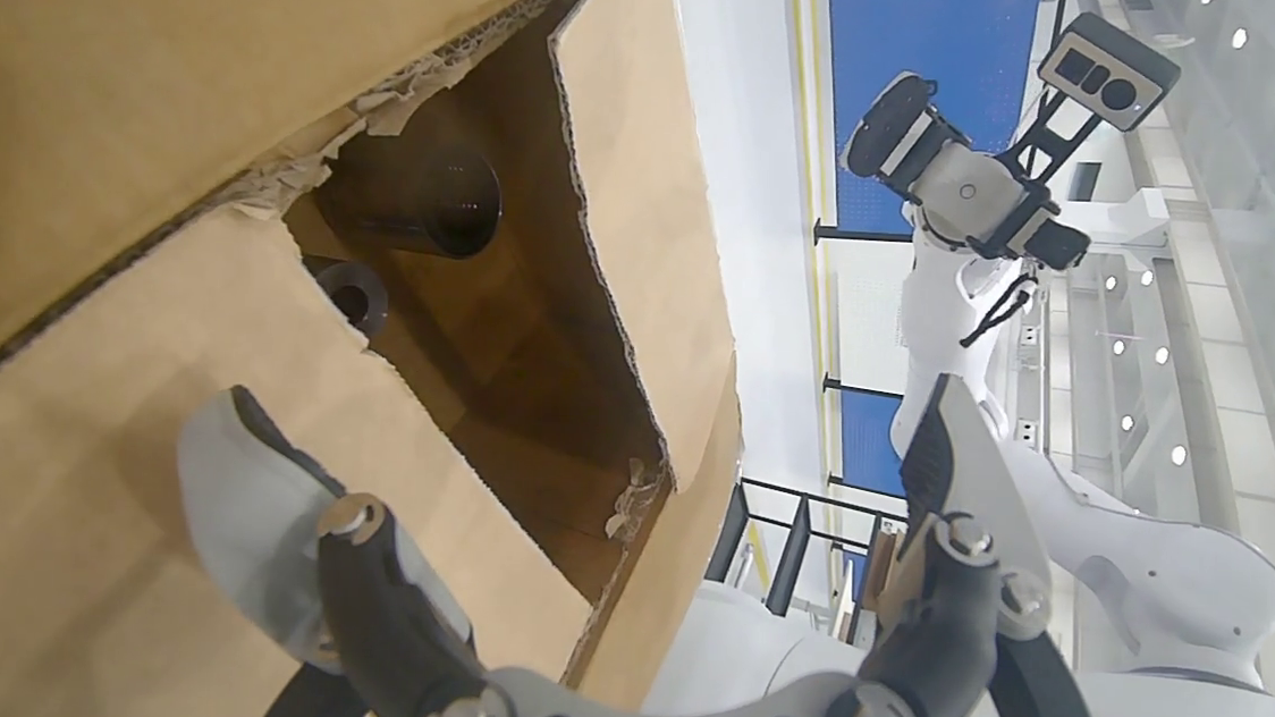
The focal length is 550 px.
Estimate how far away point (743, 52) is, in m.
2.22
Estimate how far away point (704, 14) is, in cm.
192.1
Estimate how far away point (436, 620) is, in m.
0.07
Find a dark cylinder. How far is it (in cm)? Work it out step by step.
Pixel: (385, 195)
Edges: (401, 248), (417, 148)
Span in pixels = √((417 - 401)² + (248 - 148)²) = 101 px
Actual span ≈ 4.4 cm
Depth = focal length × actual span / span in pixels = 550 × 4.4 / 101 = 24.0 cm
